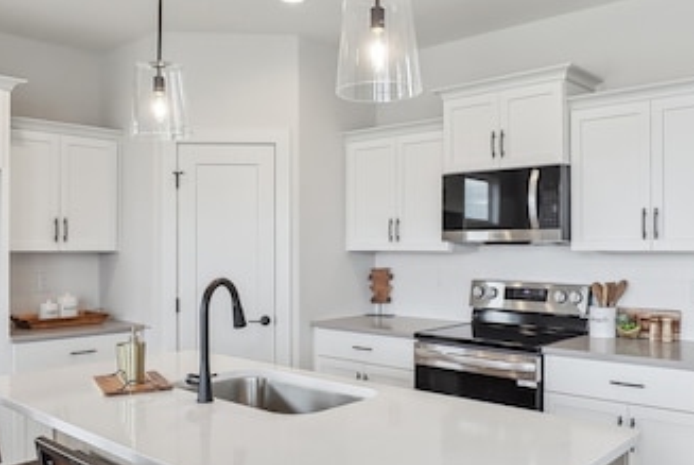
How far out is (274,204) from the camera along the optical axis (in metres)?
4.48

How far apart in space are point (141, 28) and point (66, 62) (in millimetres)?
723

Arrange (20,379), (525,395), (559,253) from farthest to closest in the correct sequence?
(559,253), (525,395), (20,379)

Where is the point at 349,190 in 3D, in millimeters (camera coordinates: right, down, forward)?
(22, -273, 4707)

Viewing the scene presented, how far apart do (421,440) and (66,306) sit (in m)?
3.30

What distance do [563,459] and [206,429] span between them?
930mm

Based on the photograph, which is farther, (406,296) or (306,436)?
(406,296)

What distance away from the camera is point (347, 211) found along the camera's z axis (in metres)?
4.73

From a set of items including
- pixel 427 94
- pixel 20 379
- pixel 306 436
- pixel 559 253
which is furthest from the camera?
pixel 427 94

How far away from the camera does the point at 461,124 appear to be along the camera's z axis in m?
3.94

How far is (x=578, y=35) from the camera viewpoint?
395cm

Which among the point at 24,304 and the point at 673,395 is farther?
the point at 24,304

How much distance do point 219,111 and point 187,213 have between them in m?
0.66

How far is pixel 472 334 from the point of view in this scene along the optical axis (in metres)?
3.77

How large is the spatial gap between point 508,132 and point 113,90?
8.81 feet

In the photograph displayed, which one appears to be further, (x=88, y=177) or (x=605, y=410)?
(x=88, y=177)

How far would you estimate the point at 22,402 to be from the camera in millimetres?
2269

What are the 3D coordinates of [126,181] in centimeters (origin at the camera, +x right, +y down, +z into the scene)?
(-140, -32, 467)

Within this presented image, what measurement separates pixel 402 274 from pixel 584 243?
1.48 meters

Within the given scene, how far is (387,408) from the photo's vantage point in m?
2.13

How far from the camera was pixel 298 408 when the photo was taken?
2587 mm

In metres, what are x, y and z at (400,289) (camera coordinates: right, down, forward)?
(0.36, 0.39, 4.75)

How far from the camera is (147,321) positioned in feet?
14.7
